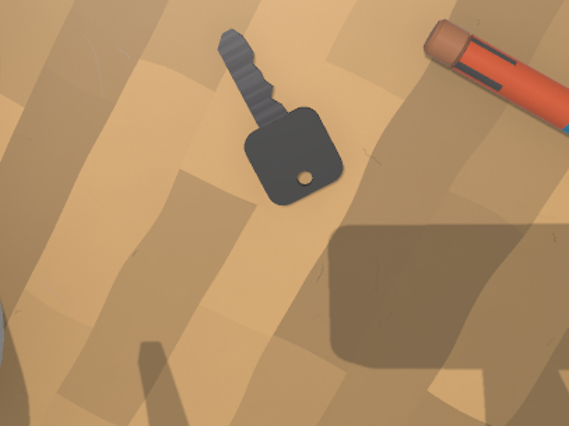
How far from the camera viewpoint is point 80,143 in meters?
0.280

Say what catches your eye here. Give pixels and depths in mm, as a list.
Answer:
- key (280,131): 274 mm
- pen (568,111): 264 mm

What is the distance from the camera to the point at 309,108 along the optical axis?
27.4 centimetres

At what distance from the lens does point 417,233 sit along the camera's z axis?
11.08 inches

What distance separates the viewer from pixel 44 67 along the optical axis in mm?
276

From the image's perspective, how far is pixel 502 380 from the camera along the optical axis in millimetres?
288

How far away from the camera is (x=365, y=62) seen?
0.273 m

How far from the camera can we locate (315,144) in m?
0.274

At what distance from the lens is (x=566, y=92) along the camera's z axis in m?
0.265
